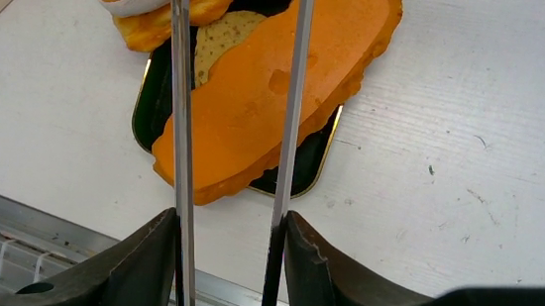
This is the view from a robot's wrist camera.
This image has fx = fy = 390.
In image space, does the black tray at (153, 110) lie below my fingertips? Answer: No
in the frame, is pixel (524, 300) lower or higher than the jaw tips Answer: Lower
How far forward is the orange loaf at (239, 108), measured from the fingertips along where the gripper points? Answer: 147 mm
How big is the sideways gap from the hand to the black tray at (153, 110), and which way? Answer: Left by 87 mm
